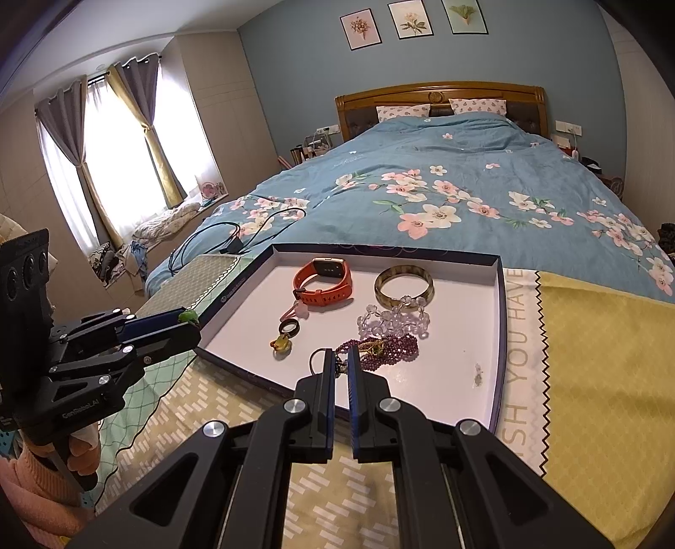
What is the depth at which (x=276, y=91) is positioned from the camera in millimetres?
2088

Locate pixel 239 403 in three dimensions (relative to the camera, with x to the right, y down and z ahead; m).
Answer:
(-0.090, 0.101, 0.208)

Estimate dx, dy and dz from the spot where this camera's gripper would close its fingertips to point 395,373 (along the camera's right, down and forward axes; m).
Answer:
(0.045, 0.028, 0.069)

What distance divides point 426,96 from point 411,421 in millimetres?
2262

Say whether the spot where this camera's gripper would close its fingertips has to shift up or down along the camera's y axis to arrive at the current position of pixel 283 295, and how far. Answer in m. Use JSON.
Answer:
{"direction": "up", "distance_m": 0.032}

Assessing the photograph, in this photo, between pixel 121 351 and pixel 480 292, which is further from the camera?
pixel 480 292

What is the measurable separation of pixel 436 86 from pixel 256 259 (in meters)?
2.117

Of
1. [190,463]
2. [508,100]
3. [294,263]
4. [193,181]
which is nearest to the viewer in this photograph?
[190,463]

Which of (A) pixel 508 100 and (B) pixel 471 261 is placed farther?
(A) pixel 508 100

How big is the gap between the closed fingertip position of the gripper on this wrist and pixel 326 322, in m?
0.132

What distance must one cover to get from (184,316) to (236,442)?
0.123 m

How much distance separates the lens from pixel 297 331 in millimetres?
260

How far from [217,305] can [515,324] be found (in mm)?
323

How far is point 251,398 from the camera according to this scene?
0.690ft

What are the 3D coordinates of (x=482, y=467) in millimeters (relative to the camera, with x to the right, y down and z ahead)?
(38, 46, 48)

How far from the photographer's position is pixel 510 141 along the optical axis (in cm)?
110.4

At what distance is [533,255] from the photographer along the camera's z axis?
1.181 feet

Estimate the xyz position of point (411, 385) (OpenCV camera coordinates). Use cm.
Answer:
(5.6, 7.2, 18.6)

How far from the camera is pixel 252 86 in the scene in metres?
2.081

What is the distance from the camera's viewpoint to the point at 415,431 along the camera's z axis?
0.067m

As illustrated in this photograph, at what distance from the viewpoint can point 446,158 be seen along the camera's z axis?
2.873ft

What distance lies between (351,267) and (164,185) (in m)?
2.547

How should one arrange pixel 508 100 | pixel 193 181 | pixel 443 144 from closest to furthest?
pixel 443 144 < pixel 508 100 < pixel 193 181

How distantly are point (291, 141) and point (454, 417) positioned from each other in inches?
117.06

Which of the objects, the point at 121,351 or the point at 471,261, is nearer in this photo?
the point at 121,351

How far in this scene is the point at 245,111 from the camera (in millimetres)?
2136

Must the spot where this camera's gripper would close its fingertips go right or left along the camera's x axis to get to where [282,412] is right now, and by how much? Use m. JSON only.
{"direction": "left", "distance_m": 0.019}
